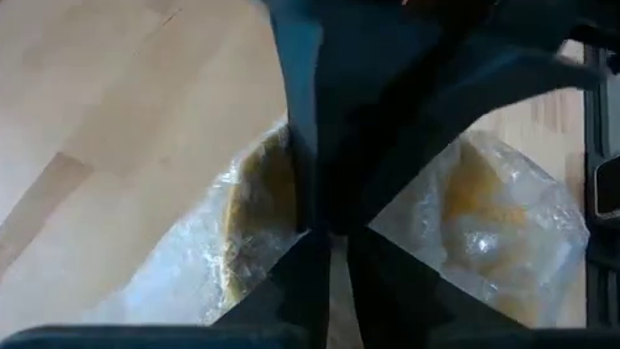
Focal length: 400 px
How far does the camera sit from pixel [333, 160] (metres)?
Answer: It's about 0.104 m away.
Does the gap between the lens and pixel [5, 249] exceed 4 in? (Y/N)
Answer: Y
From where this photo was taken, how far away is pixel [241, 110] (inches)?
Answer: The camera is 9.5 in from pixel [241, 110].
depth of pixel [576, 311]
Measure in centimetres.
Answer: 23.8 cm or so.
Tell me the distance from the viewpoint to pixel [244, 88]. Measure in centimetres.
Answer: Around 24.9 cm.
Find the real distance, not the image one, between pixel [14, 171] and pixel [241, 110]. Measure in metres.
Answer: The distance is about 0.123 m.
